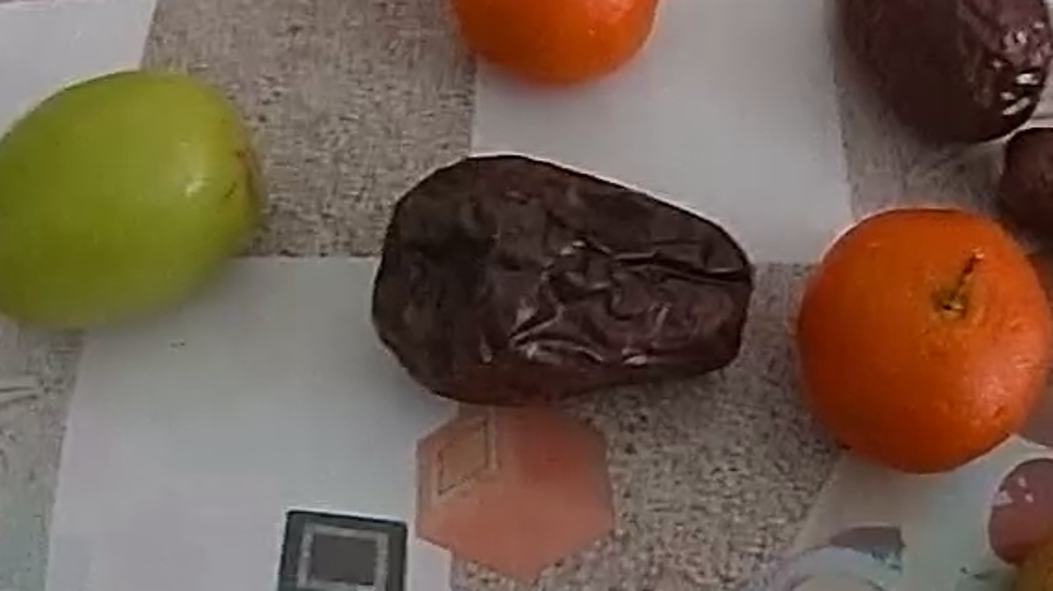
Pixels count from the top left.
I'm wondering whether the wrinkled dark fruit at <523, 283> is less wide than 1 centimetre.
No
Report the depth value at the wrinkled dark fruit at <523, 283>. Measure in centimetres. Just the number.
15.5
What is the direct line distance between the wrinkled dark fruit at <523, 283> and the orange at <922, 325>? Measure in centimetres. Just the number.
5.6
